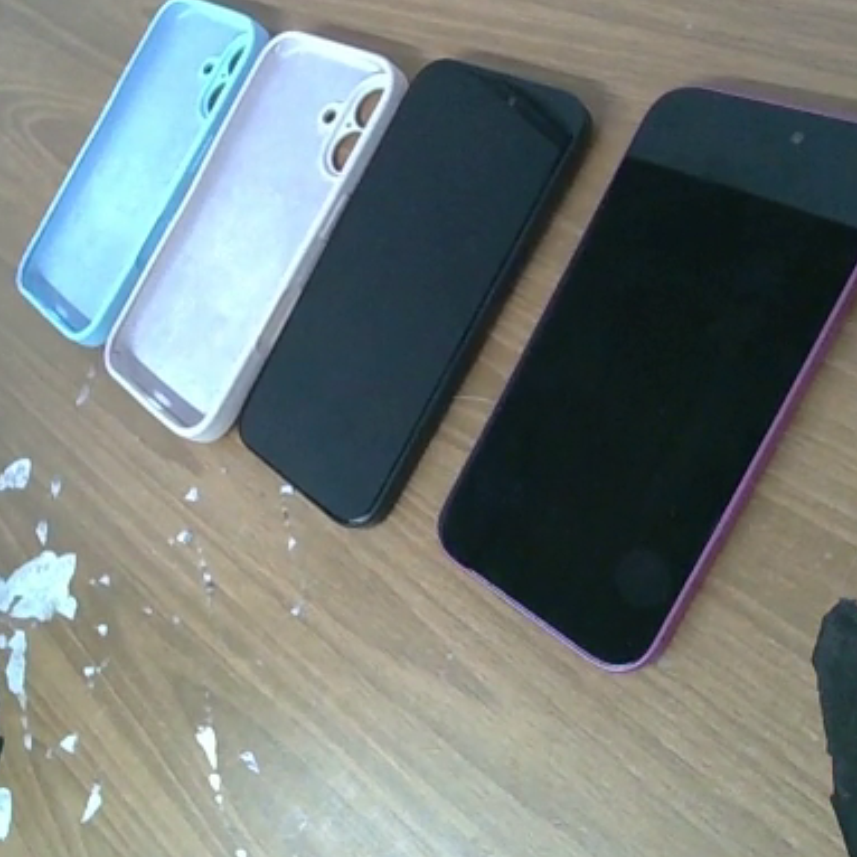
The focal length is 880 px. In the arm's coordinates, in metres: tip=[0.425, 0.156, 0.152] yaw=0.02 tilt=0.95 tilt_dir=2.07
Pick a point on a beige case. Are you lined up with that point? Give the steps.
Beige case: pixel (206, 312)
Where the gripper would land if lowered straight down: (724, 673)
Error right in the image ≈ -0.171 m
Error up in the image ≈ 0.130 m
Image right, in the arm's axes = (cos(yaw), sin(yaw)) = (cos(0.02), sin(0.02)) = (1.000, 0.020)
Image up, in the arm's axes = (-sin(yaw), cos(yaw)) = (-0.020, 1.000)
Move = error right · image right + error up · image up = -0.171 · (1.000, 0.020) + 0.130 · (-0.020, 1.000) = (-0.174, 0.127) m
New position = tip + move = (0.425, 0.156) + (-0.174, 0.127) = (0.251, 0.283) m
Distance to move = √((-0.174)² + 0.127²) = 0.215 m
Lined up (within 0.02 m)? 0.215 ≥ 0.02, so no
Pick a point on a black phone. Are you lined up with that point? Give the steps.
Black phone: pixel (471, 166)
Where the gripper would land if lowered straight down: (724, 673)
Error right in the image ≈ -0.055 m
Error up in the image ≈ 0.150 m
Image right, in the arm's axes = (cos(yaw), sin(yaw)) = (cos(0.02), sin(0.02)) = (1.000, 0.020)
Image up, in the arm's axes = (-sin(yaw), cos(yaw)) = (-0.020, 1.000)
Move = error right · image right + error up · image up = -0.055 · (1.000, 0.020) + 0.150 · (-0.020, 1.000) = (-0.058, 0.149) m
New position = tip + move = (0.425, 0.156) + (-0.058, 0.149) = (0.367, 0.305) m
Distance to move = √((-0.058)² + 0.149²) = 0.160 m
Lined up (within 0.02 m)? 0.160 ≥ 0.02, so no
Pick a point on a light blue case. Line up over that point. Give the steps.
Light blue case: pixel (121, 193)
Where the gripper would land if lowered straight down: (724, 673)
Error right in the image ≈ -0.227 m
Error up in the image ≈ 0.200 m
Image right, in the arm's axes = (cos(yaw), sin(yaw)) = (cos(0.02), sin(0.02)) = (1.000, 0.020)
Image up, in the arm's axes = (-sin(yaw), cos(yaw)) = (-0.020, 1.000)
Move = error right · image right + error up · image up = -0.227 · (1.000, 0.020) + 0.200 · (-0.020, 1.000) = (-0.231, 0.195) m
New position = tip + move = (0.425, 0.156) + (-0.231, 0.195) = (0.194, 0.351) m
Distance to move = √((-0.231)² + 0.195²) = 0.302 m
Lined up to begin with (within 0.02 m)? 0.302 ≥ 0.02, so no
